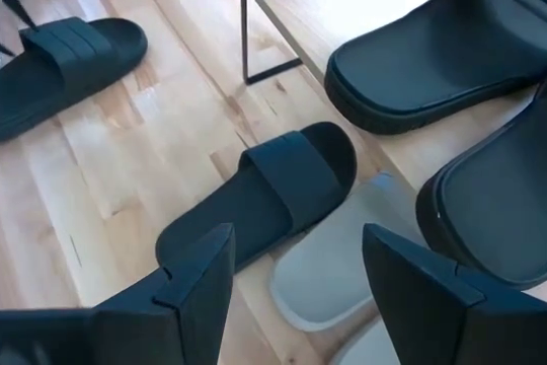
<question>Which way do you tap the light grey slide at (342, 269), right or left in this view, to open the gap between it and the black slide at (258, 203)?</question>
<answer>right</answer>
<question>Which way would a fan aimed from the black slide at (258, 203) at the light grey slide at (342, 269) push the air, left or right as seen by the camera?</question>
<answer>right</answer>
